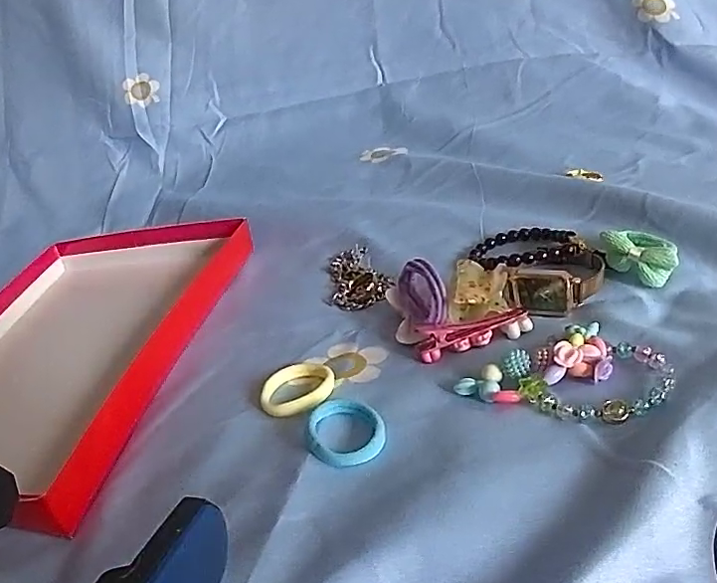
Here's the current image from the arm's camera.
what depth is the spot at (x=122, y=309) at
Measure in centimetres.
About 44.6 centimetres.
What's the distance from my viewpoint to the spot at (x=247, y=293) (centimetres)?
About 42.2 centimetres.
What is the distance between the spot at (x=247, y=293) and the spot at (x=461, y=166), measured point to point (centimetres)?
About 20.0 centimetres.
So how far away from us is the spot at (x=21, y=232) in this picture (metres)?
About 0.703 metres.
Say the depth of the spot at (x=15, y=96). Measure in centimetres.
About 72.1 centimetres.
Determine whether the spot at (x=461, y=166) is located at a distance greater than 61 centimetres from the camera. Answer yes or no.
No.
